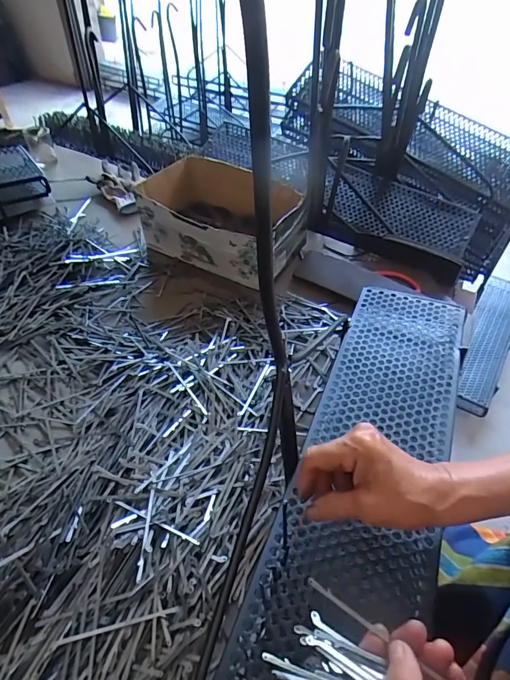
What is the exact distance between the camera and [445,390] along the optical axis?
0.477 metres

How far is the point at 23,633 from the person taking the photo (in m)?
0.369

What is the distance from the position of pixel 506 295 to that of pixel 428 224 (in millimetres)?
745

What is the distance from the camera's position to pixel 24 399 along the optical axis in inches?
22.42

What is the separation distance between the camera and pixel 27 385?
58.4 cm

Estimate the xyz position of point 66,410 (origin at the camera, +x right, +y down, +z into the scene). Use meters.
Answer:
(-0.256, 0.095, 0.556)

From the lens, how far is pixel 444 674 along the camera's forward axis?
0.866 feet

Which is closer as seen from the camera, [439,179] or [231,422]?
[231,422]

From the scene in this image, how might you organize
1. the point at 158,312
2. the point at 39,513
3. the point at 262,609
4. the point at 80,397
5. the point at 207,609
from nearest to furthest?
the point at 262,609 → the point at 207,609 → the point at 39,513 → the point at 80,397 → the point at 158,312

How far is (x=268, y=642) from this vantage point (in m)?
0.316

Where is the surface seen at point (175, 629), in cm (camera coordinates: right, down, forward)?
(-7.2, 26.3, 37.1)

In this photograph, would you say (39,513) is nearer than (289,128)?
Yes

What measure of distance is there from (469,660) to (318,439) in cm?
23.4

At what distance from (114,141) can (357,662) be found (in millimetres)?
1324

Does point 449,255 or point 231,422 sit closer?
point 231,422

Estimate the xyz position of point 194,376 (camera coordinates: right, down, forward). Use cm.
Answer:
(-8.1, 5.0, 55.3)

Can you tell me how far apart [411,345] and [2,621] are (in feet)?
1.698

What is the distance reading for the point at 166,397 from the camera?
1.796 feet

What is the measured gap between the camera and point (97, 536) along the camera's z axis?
0.422 meters

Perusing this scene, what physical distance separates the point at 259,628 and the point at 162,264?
24.66 inches

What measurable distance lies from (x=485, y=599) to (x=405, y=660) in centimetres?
19.3

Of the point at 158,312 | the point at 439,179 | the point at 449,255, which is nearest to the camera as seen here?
the point at 158,312

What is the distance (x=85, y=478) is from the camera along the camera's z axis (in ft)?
1.508
